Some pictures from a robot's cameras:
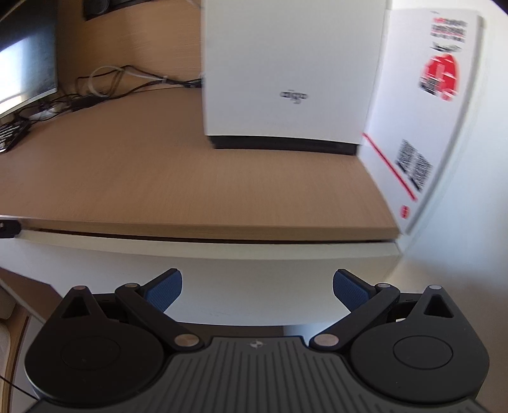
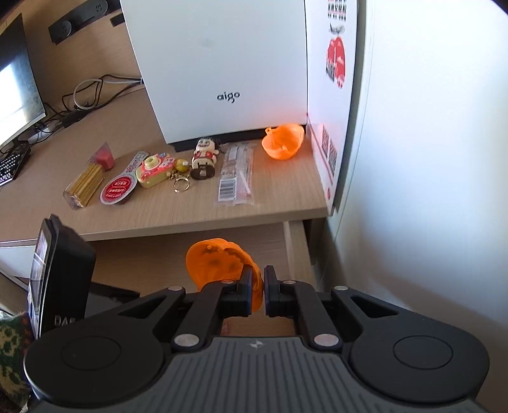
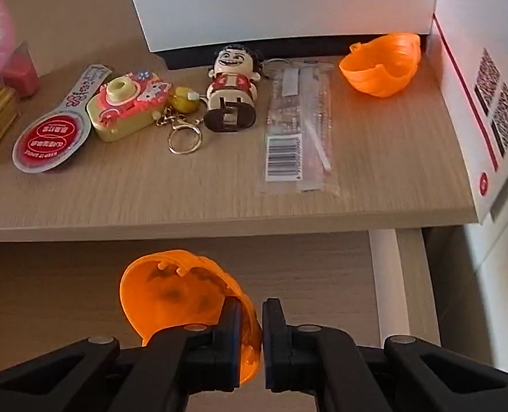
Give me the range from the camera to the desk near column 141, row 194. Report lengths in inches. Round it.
10
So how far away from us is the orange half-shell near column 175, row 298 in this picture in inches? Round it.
5
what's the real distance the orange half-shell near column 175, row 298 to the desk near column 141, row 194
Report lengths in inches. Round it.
5
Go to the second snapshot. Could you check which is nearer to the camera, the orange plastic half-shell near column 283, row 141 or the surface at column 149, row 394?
surface at column 149, row 394
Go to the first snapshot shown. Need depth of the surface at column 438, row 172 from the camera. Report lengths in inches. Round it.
6
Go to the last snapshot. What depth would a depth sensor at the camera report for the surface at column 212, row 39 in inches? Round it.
11
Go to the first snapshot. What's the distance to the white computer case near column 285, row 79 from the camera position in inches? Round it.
10
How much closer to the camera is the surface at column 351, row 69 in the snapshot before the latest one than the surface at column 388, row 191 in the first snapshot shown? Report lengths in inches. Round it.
4
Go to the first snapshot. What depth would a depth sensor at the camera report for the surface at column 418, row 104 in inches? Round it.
6
